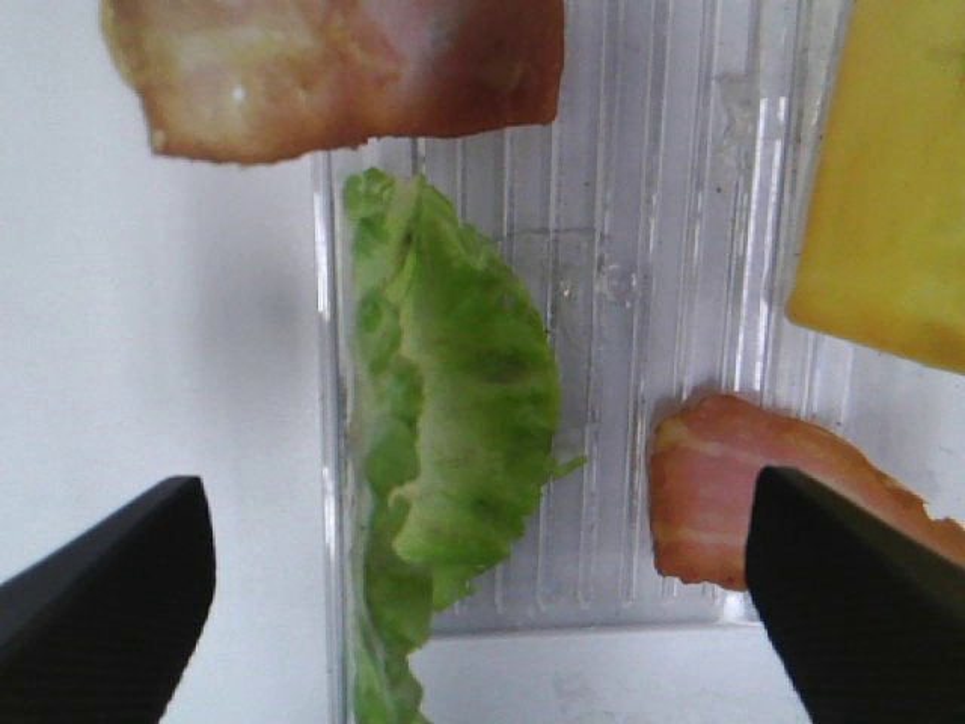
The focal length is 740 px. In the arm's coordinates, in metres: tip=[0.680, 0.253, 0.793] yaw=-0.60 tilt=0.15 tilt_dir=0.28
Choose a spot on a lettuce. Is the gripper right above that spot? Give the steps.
Lettuce: at (457, 376)
Spot straight below the gripper: (453, 405)
Gap right in the picture ≈ 0.001 m
Gap up in the picture ≈ 0.008 m
Picture right, in the arm's axes = (cos(yaw), sin(yaw)) = (cos(-0.60), sin(-0.60)) = (0.825, -0.565)
Picture up, in the arm's axes = (-sin(yaw), cos(yaw)) = (0.565, 0.825)
Move = gap right × picture right + gap up × picture up = 0.001 × (0.825, -0.565) + 0.008 × (0.565, 0.825) = (0.005, 0.006) m
New position = tip + move = (0.680, 0.253) + (0.005, 0.006) = (0.685, 0.259) m
Length of the move = √(0.005² + 0.006²) = 0.008 m
Lined up (within 0.02 m)? 0.008 < 0.02, so yes
